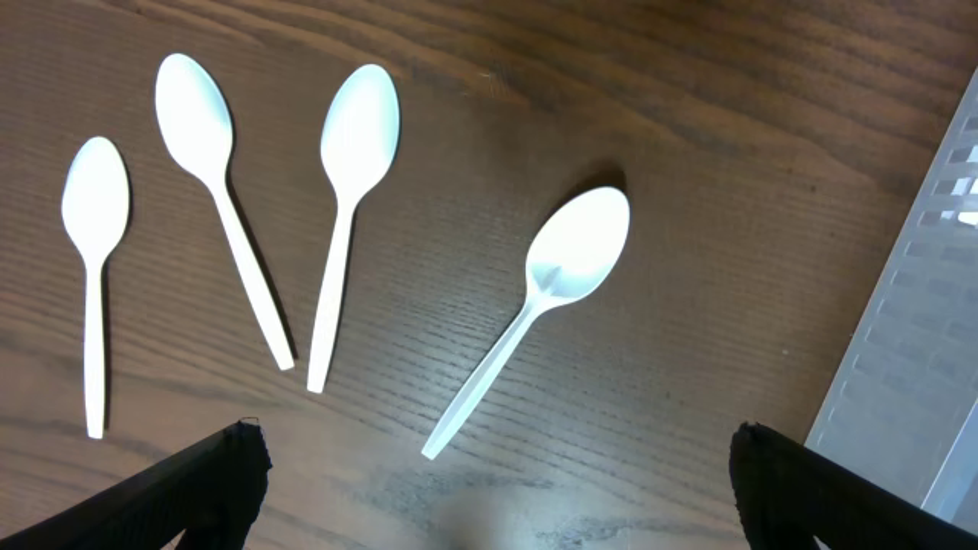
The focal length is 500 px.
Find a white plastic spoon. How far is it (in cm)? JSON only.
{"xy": [578, 243], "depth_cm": 22.8}
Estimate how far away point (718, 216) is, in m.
0.23
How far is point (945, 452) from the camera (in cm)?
19.4
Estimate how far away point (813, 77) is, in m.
0.22
